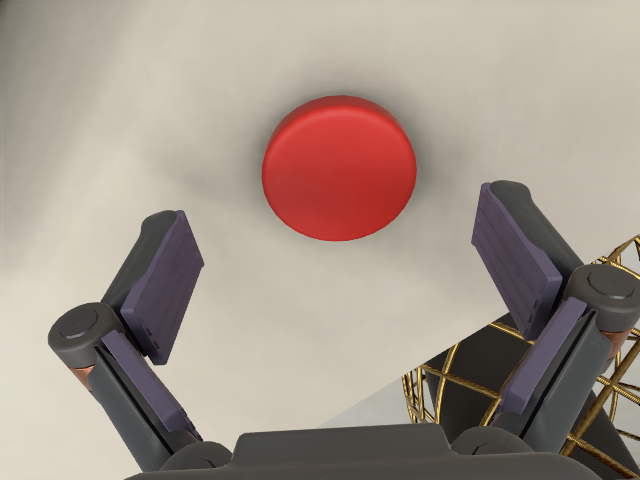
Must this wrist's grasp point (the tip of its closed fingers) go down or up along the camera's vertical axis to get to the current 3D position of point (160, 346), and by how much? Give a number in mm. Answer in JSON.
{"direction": "down", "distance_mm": 35}

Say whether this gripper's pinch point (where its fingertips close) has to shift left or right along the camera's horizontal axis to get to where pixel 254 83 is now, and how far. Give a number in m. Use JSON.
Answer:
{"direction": "left", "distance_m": 0.028}

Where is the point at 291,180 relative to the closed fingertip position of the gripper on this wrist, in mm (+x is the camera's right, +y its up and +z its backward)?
(-15, 17, -13)

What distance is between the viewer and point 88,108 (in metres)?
0.145

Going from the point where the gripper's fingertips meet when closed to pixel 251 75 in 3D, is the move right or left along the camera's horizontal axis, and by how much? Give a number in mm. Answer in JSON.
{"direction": "left", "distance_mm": 28}

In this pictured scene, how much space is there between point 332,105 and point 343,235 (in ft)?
0.181

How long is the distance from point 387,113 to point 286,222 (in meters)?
0.058

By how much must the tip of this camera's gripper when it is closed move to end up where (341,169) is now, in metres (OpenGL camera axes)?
(0.004, 0.021, -0.011)

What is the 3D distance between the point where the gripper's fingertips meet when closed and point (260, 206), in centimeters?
4.9

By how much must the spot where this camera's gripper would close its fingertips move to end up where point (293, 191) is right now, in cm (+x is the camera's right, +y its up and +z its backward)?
(-1.5, 1.3, -1.6)

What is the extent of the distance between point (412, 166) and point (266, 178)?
2.16 inches

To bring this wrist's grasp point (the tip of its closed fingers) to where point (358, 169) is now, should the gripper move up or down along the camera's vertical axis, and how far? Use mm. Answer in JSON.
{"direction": "up", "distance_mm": 21}

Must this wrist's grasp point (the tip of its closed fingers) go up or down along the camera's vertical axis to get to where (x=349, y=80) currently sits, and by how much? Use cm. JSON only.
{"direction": "up", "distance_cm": 5.1}

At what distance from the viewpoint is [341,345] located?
0.784 ft

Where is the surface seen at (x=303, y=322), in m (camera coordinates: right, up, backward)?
(-0.009, -0.047, -0.225)

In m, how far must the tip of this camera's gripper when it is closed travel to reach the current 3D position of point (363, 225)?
0.031

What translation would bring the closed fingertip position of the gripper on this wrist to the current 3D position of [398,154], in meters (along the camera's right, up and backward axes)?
(0.024, 0.026, -0.007)

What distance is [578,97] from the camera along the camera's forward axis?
0.145 m

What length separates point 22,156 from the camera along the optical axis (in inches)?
6.17

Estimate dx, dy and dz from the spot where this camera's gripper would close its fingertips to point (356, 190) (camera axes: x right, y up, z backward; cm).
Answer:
(1.0, 1.4, -1.7)
